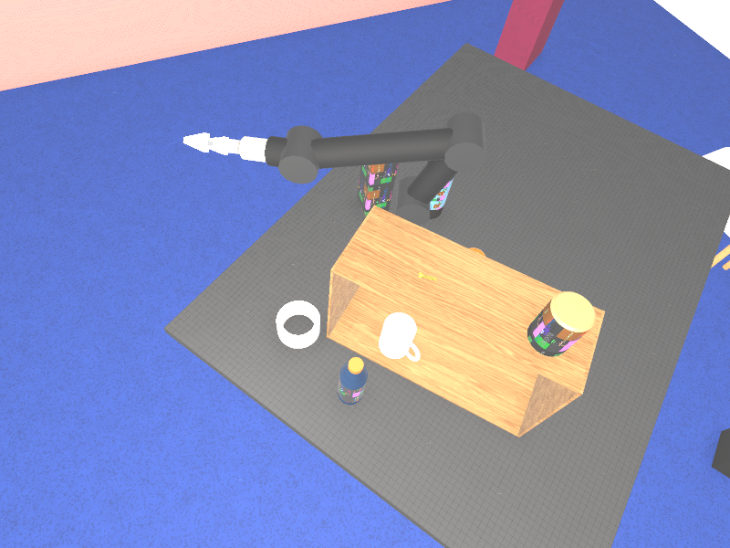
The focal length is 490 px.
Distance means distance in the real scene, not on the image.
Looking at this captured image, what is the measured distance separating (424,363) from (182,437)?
1123 millimetres

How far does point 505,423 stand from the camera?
1100 mm

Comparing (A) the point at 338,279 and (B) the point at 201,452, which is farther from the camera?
(B) the point at 201,452

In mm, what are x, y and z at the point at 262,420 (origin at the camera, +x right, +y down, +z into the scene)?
(-391, 558, 1884)

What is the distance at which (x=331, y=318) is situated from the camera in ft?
3.622

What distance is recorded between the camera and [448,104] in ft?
5.444

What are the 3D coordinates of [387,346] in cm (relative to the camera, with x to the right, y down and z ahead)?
(5.0, 16.4, 111.5)

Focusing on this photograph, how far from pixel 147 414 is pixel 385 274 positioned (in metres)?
1.370

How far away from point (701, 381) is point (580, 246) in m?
1.261

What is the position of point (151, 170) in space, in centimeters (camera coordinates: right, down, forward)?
(-106.7, -51.8, 247.6)

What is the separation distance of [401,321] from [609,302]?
1.904 ft

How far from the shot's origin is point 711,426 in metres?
2.043

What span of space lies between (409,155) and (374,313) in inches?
15.71

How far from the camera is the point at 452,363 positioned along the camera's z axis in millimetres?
1164

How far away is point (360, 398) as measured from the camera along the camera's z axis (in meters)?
1.099

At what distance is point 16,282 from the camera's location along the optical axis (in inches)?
82.17

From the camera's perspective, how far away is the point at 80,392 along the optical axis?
6.154ft

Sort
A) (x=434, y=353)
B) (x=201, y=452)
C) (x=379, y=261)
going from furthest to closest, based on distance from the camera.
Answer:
(x=201, y=452), (x=434, y=353), (x=379, y=261)

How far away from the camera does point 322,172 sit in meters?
2.576

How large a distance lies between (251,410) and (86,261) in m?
1.013

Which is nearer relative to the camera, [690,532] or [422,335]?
[422,335]

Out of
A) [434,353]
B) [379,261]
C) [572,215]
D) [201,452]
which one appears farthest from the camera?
[201,452]

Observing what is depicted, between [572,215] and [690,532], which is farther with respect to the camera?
[690,532]
